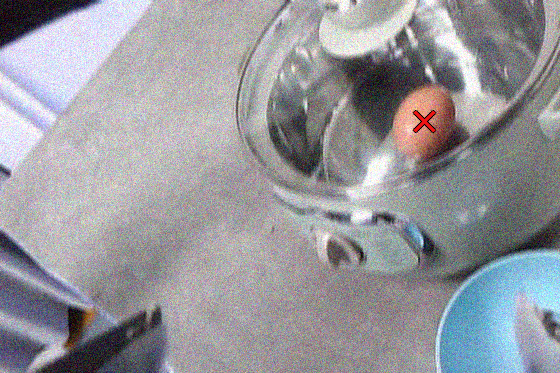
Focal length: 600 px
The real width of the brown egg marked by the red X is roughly 4.3cm.
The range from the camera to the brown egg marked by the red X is 41.7cm.
